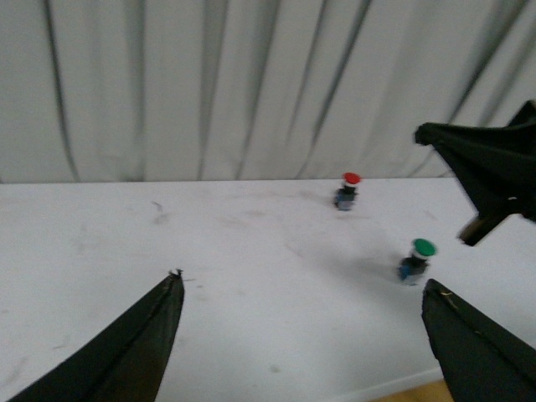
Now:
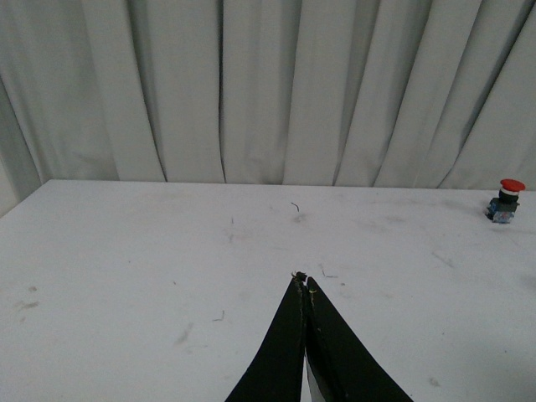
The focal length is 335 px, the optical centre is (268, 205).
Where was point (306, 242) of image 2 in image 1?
[166, 245]
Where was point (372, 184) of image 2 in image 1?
[236, 178]
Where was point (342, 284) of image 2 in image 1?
[200, 286]
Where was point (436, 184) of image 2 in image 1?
[295, 176]
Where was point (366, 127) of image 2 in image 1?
[225, 124]
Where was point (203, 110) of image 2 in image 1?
[37, 103]
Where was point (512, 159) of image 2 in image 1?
[354, 153]
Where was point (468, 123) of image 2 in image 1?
[317, 121]
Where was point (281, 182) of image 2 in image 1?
[143, 178]
